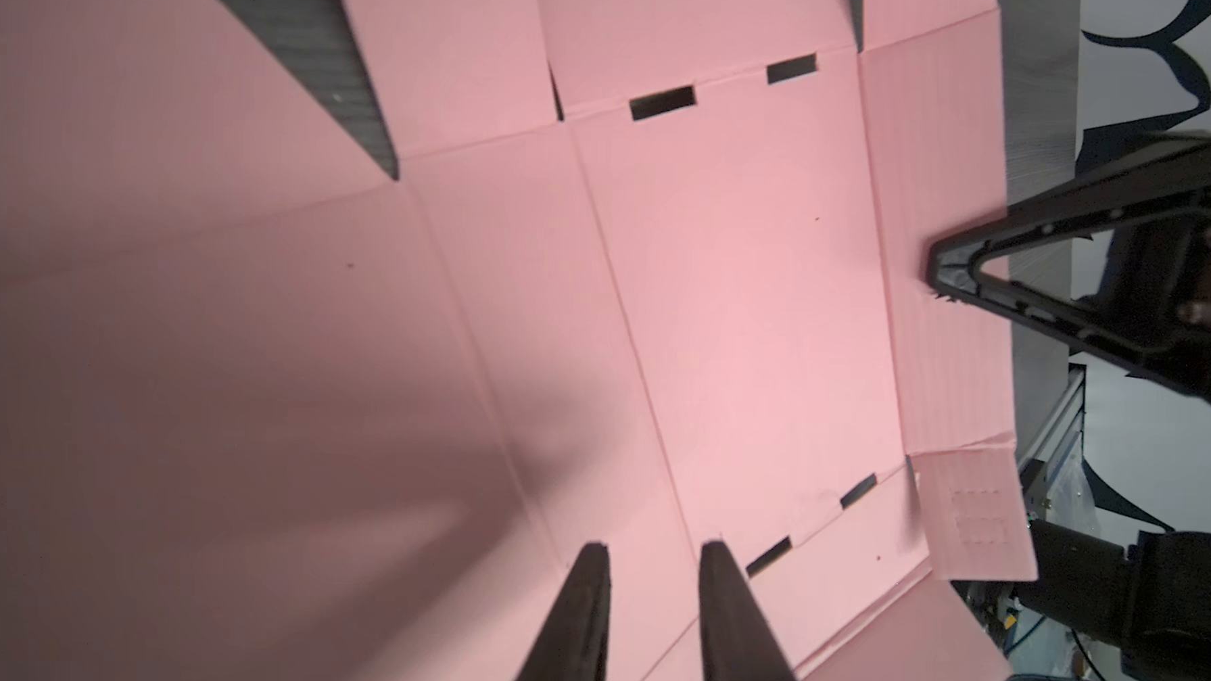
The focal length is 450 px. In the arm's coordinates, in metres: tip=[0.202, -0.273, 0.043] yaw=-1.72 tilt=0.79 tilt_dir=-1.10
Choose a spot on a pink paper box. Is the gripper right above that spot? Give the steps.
Pink paper box: pixel (343, 388)
Going straight down, the gripper lands at: (581, 523)
Gap right in the image ≈ -0.049 m
Gap up in the image ≈ 0.038 m
Image right, in the arm's axes = (cos(yaw), sin(yaw)) = (cos(-1.72), sin(-1.72)) = (-0.149, -0.989)
Image up, in the arm's axes = (-sin(yaw), cos(yaw)) = (0.989, -0.149)
Move = gap right × image right + gap up × image up = -0.049 × (-0.149, -0.989) + 0.038 × (0.989, -0.149) = (0.045, 0.043) m
New position = tip + move = (0.202, -0.273) + (0.045, 0.043) = (0.247, -0.230) m
Distance to move = √(0.045² + 0.043²) = 0.062 m
Lined up (within 0.02 m)? 0.062 ≥ 0.02, so no
